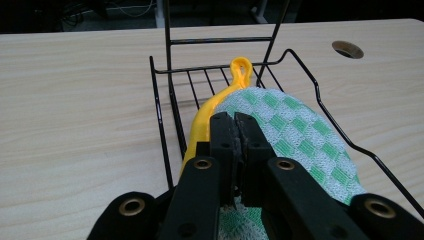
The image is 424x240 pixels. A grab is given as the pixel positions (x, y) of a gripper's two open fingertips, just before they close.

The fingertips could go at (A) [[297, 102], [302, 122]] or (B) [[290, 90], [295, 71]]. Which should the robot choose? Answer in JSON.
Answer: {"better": "B", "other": "misses"}

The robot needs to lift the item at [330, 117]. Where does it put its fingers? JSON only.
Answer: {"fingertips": [[295, 90], [303, 78]]}

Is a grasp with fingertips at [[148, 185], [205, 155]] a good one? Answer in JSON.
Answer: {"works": false, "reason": "off_balance"}

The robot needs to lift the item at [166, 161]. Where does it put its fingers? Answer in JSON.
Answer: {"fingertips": [[144, 123], [174, 119]]}

